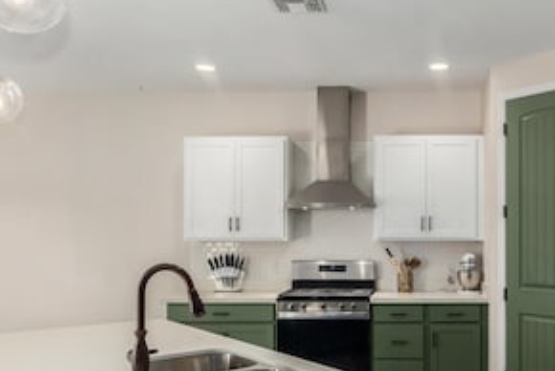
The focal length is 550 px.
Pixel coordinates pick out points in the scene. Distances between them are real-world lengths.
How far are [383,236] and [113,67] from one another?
254 centimetres

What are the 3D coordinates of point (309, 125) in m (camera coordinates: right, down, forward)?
(0.33, -0.56, 5.25)

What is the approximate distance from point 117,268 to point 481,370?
11.3 ft

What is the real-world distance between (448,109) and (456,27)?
1666 mm

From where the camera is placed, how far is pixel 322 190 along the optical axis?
4.74 m

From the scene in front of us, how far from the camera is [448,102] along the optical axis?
4.91 metres

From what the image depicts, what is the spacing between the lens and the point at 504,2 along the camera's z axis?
2.90 metres

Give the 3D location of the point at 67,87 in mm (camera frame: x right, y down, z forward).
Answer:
(-1785, -864, 5535)

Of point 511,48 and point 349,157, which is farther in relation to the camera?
point 349,157

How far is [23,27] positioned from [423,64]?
2.91 m

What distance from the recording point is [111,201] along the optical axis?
564 cm

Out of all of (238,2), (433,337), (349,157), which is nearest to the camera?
(238,2)

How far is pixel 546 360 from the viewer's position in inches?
138

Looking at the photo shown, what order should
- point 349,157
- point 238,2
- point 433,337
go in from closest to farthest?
1. point 238,2
2. point 433,337
3. point 349,157

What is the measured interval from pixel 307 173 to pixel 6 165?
2.81 meters

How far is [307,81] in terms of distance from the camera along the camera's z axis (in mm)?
4908

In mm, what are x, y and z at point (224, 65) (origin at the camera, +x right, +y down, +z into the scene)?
(-362, -924, 4568)

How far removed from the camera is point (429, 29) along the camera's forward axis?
3405 millimetres

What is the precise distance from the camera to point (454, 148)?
14.7 feet

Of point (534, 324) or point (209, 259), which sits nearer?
point (534, 324)

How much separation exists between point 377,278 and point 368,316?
0.71 meters

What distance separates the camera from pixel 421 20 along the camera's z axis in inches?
128

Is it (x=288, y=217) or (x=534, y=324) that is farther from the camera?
(x=288, y=217)
